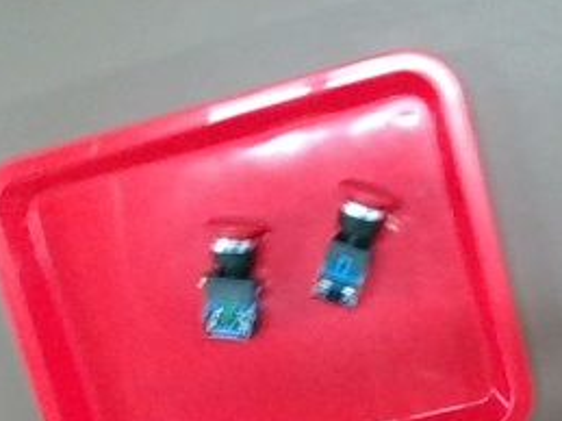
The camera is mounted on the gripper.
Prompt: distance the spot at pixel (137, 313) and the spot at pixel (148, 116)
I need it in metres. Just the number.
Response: 0.136

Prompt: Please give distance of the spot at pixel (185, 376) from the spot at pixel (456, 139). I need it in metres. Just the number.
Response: 0.251

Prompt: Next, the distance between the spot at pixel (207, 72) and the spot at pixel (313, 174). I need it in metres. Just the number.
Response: 0.097

